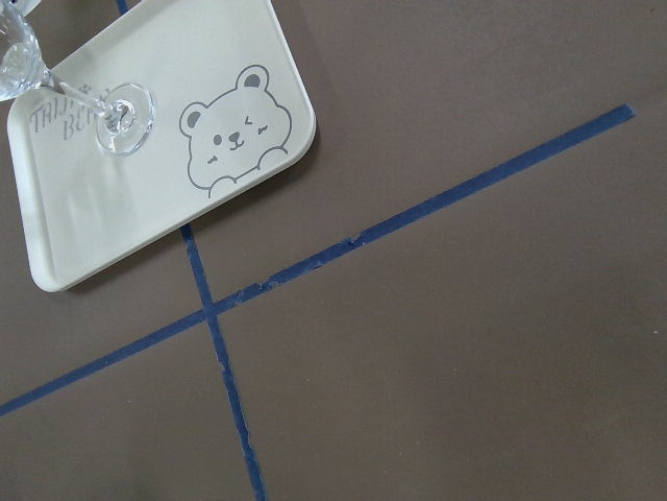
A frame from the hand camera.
Between the surface at (537, 179) and the surface at (262, 211), the one more in the foreground is the surface at (537, 179).
From the viewpoint of this photo, the surface at (13, 317) is forty-seven centimetres away.
Looking through the camera, the surface at (146, 48) is about forty-five centimetres away.
In camera coordinates, the surface at (537, 132) has a depth of thirty-one centimetres.
The range from the camera to the surface at (154, 105) is forty-four centimetres.
The Euclidean distance from the surface at (102, 24) to the surface at (154, 105) measures thirteen centimetres.
The estimated depth of the surface at (102, 24) from the camera is forty-eight centimetres.
